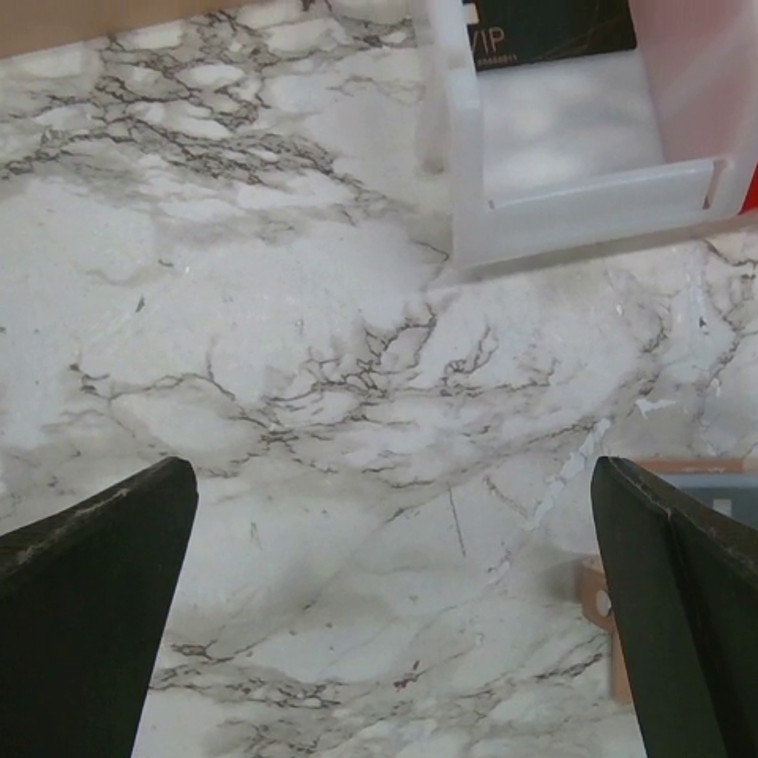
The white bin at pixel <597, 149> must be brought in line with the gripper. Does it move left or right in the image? left
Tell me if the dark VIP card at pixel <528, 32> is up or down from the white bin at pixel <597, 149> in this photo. up
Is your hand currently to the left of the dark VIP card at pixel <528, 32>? yes
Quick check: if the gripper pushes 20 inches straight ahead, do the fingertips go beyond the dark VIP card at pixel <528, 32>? yes
